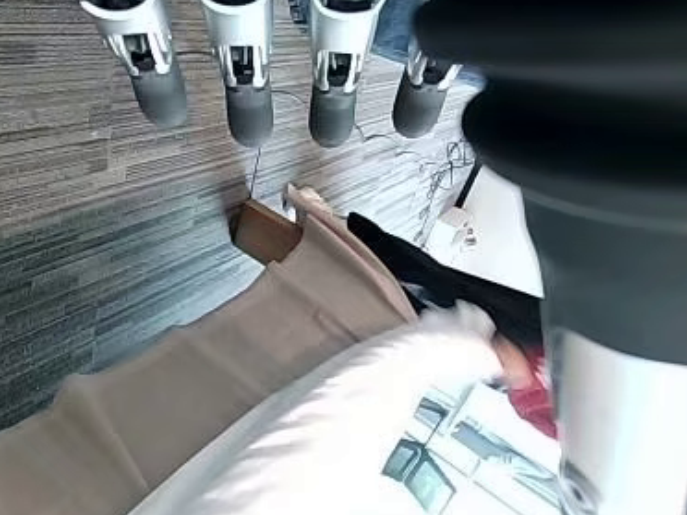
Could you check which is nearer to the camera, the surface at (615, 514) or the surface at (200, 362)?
surface at (615, 514)
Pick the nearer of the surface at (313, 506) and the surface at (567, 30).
surface at (567, 30)
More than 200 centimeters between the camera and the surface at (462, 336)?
No
